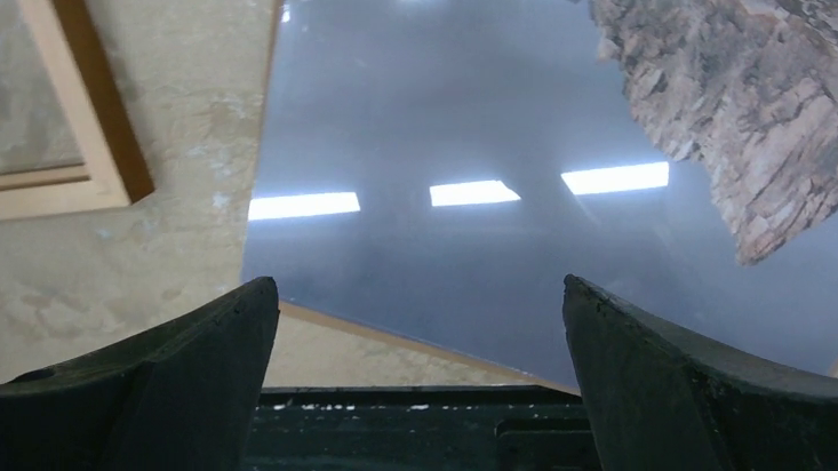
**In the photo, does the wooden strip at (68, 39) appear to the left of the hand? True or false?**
True.

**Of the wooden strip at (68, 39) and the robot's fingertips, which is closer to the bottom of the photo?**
The robot's fingertips.

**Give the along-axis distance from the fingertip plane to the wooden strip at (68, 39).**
11.2 cm.

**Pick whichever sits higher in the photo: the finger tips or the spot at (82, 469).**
The finger tips.

